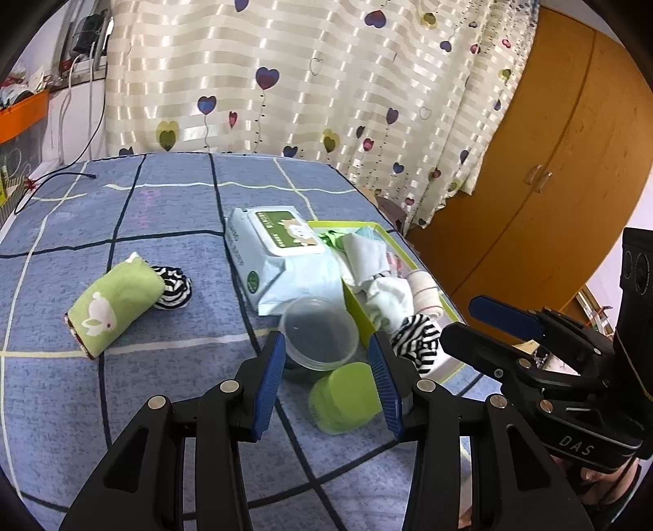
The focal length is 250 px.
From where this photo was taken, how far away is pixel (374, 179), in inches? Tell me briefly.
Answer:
Pixel (374, 179) has a depth from the camera of 37.1 inches.
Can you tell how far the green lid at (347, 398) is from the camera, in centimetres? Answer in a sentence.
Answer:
The green lid at (347, 398) is at a depth of 17.1 centimetres.
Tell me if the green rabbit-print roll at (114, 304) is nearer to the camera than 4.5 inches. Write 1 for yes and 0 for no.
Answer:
0
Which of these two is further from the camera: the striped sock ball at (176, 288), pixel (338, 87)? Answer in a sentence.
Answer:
Measured from the camera, the farther of the striped sock ball at (176, 288) and pixel (338, 87) is pixel (338, 87).
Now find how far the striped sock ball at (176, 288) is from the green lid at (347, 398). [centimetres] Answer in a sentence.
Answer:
The estimated distance from the striped sock ball at (176, 288) to the green lid at (347, 398) is 18.7 centimetres.
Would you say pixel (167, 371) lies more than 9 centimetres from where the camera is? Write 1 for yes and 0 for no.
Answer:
1
